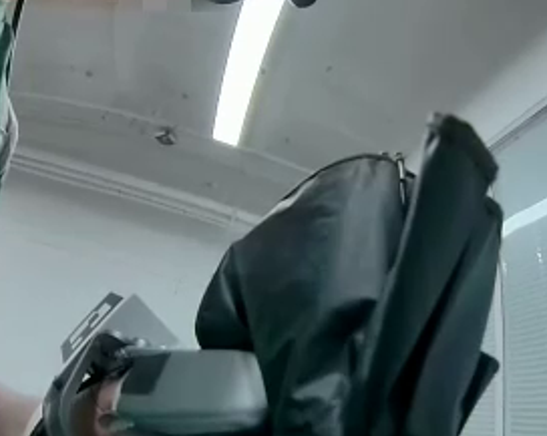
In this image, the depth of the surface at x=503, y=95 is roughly 125.1 centimeters.
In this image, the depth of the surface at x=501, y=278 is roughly 87.3 centimeters.
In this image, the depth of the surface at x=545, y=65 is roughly 102.6 centimeters.
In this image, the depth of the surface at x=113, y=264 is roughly 311.8 centimeters.
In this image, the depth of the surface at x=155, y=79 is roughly 272.4 centimeters.
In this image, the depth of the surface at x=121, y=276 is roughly 306.3 centimeters.
